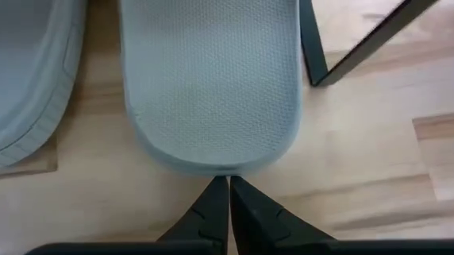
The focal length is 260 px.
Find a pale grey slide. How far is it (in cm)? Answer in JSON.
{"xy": [212, 50], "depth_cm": 11.4}
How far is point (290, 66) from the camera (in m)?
0.112
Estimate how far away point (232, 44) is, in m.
0.114
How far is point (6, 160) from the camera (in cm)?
10.9
